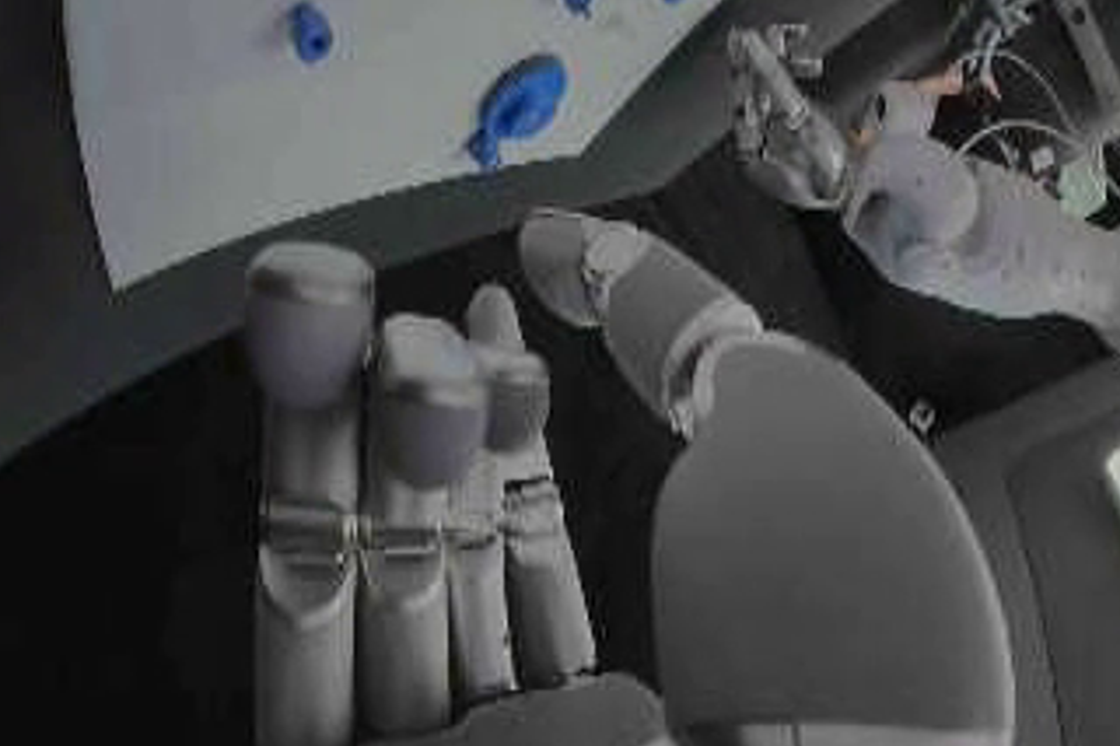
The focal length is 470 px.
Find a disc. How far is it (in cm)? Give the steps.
Location: (512, 106)
Edge pixels: (470, 155), (562, 64)
Size in pixels = sqrt((562 - 470)^2 + (155 - 64)^2) = 129 px
True size: about 7.4 cm
Depth = focal length * true size / size in pixels = 470 * 7.4 / 129 = 27.0 cm
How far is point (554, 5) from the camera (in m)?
0.21
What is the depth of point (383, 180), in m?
0.26
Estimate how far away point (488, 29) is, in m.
0.20
